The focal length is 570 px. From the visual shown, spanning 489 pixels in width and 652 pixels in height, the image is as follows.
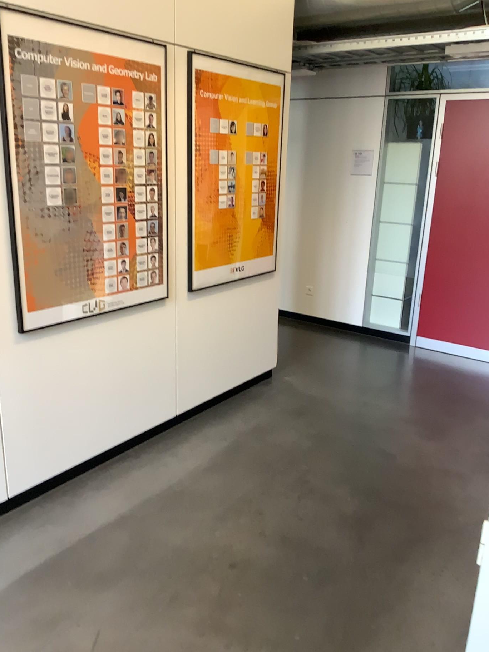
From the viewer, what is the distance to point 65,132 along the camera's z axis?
8.08 feet

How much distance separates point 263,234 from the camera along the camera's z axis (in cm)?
383

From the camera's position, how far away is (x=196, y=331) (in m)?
3.54

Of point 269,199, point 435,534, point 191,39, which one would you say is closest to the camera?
point 435,534

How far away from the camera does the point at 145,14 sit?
2719 millimetres

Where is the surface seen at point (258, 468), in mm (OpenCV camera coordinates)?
(75, 763, 3077)

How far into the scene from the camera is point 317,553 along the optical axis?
95.4 inches

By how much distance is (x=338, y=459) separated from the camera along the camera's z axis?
319 centimetres

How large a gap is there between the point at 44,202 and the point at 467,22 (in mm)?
3106

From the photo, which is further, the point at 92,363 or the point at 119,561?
the point at 92,363

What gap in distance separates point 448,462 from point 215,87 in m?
2.49

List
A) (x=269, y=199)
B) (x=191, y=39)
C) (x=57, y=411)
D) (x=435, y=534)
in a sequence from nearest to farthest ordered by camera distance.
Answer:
(x=435, y=534) < (x=57, y=411) < (x=191, y=39) < (x=269, y=199)

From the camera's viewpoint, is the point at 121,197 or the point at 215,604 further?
the point at 121,197

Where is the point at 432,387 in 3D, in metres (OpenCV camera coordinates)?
(1.41, 0.46, 4.27)

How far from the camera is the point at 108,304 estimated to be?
9.37ft

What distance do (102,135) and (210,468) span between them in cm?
176

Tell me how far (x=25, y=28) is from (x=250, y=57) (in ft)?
4.96

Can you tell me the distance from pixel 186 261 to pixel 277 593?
73.1 inches

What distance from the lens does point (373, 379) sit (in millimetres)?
4386

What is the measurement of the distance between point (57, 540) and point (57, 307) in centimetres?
102

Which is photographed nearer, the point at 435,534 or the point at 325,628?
the point at 325,628

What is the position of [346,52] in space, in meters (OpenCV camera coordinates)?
(0.76, -2.02, 4.19)

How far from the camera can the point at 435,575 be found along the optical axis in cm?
233
